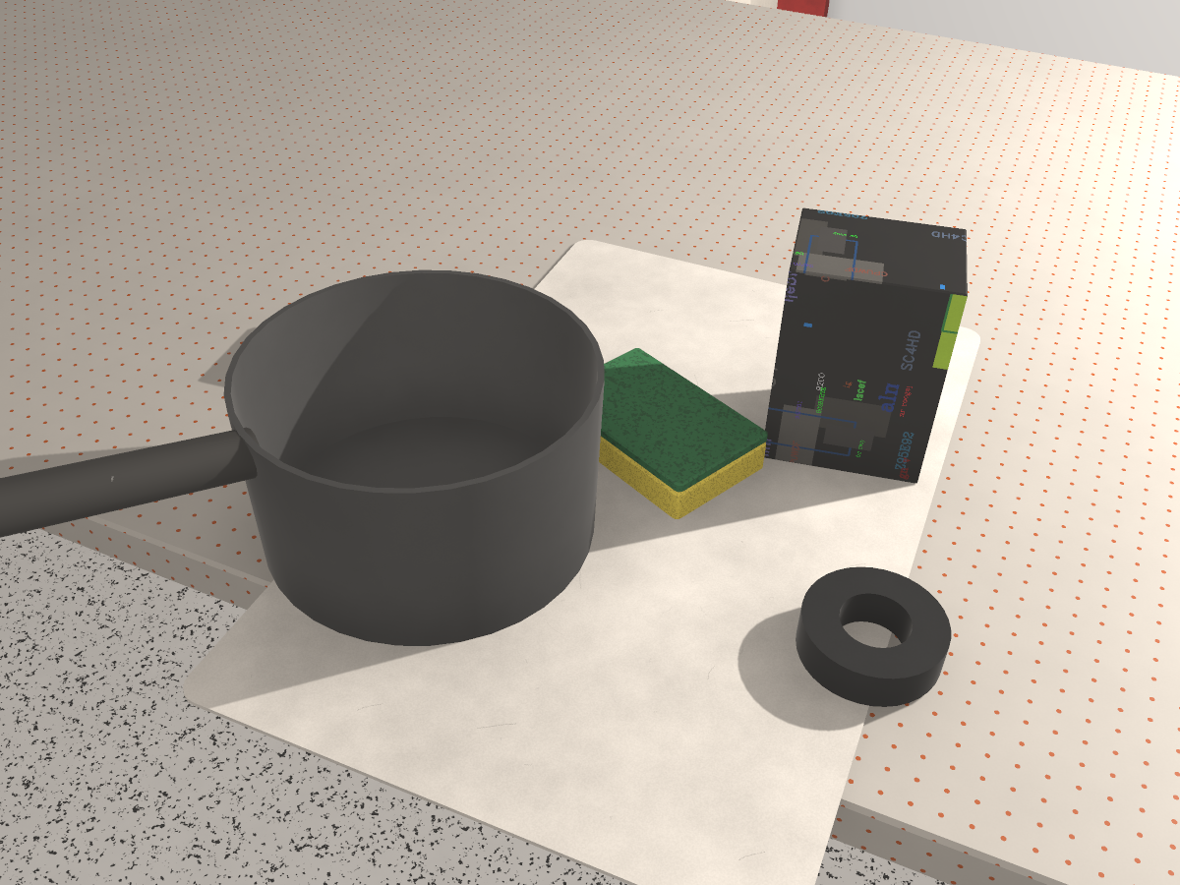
Between the point at x=898, y=462 and the box at x=865, y=342, how far is it? Measure in metres.
0.077
Between the sponge at x=673, y=436 and the pot at x=388, y=421, how far is it? Measure in metres.
0.159
Between the point at x=41, y=663 and the point at x=928, y=84, how far is it? Measure in metres.
1.281
Between the point at x=71, y=508 and the point at x=979, y=261, how far is it? Measure in metres.
0.607
Between the point at x=580, y=383 and the point at x=166, y=288, how far is it? Measure in metres.
0.333
